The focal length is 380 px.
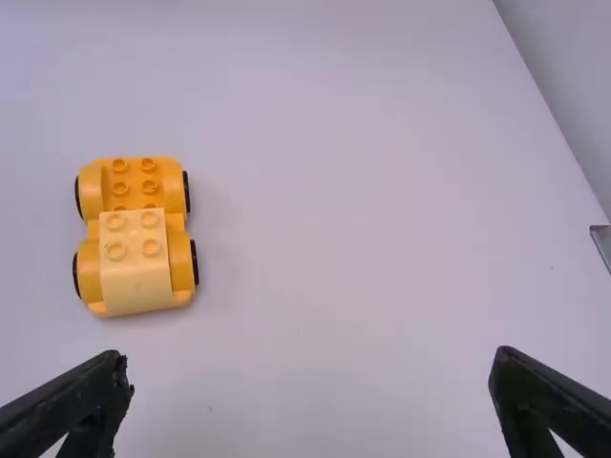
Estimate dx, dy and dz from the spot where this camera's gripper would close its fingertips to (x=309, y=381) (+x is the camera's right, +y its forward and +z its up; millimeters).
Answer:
(1, 120, -50)

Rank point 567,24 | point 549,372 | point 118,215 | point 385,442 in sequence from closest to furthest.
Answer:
point 549,372
point 118,215
point 385,442
point 567,24

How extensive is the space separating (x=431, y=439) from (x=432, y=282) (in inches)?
3.90

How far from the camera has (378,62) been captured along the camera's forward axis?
1.176ft

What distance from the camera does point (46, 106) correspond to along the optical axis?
251 millimetres

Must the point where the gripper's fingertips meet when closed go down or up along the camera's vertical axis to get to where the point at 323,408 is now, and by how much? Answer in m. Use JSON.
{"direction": "down", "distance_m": 0.064}

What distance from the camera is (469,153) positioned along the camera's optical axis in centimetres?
33.4

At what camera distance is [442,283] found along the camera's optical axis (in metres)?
0.27

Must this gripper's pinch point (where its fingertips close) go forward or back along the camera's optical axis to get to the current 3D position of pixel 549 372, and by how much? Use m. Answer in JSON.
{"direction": "back", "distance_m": 0.019}

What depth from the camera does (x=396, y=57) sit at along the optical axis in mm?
368

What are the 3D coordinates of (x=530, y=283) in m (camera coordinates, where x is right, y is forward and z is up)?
(0.172, 0.286, -0.039)

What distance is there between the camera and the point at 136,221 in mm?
190

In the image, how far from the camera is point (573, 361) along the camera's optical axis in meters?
0.27

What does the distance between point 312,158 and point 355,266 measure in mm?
90

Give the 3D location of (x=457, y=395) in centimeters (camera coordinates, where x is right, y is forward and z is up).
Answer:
(9.4, 23.3, -10.1)

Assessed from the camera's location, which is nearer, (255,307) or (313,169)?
(255,307)

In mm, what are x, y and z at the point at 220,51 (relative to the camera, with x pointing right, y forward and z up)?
(-73, 314, 154)

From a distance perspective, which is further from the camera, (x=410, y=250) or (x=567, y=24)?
(x=567, y=24)

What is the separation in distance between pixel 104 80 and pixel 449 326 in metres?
0.30

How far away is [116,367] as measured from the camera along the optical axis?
0.09 m

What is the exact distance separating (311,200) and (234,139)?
0.07 m

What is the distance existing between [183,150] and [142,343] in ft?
0.44

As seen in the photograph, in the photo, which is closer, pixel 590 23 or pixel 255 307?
pixel 255 307

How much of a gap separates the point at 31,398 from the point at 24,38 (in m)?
0.31

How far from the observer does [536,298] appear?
0.28m

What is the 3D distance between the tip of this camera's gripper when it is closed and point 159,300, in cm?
12.3

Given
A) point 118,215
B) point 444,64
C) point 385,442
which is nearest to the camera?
point 118,215
